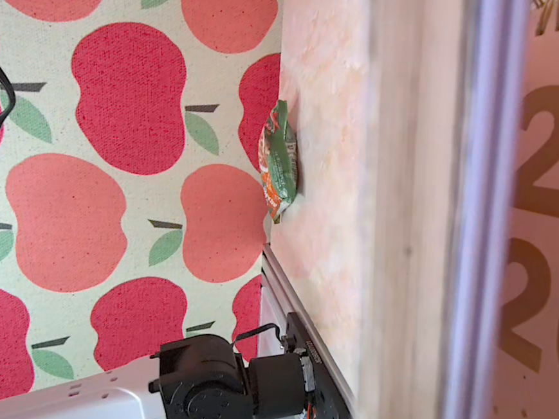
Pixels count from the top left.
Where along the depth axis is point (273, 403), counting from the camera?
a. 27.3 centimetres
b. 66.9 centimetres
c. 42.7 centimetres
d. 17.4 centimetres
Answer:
c
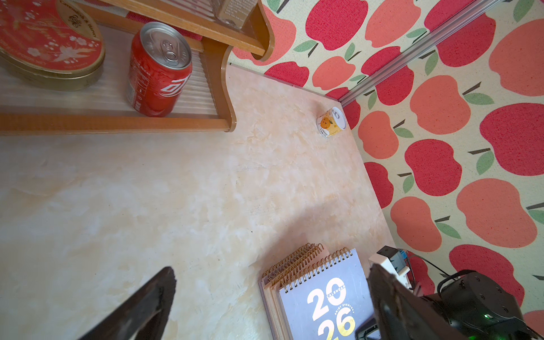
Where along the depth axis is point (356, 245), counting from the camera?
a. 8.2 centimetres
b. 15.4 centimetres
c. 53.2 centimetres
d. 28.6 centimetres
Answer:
c
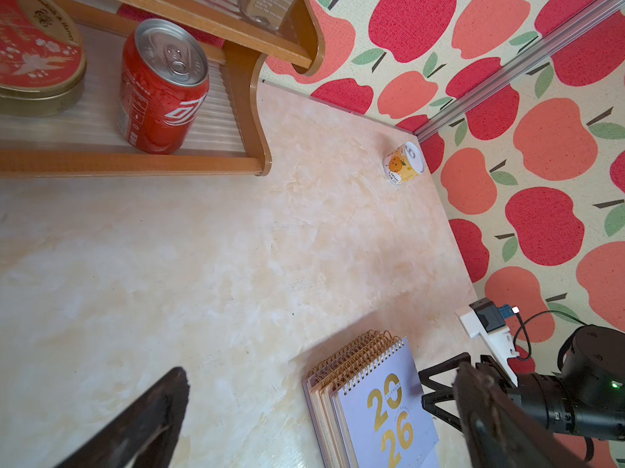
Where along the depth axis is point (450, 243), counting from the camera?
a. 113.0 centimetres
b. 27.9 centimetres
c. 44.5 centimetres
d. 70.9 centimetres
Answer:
d
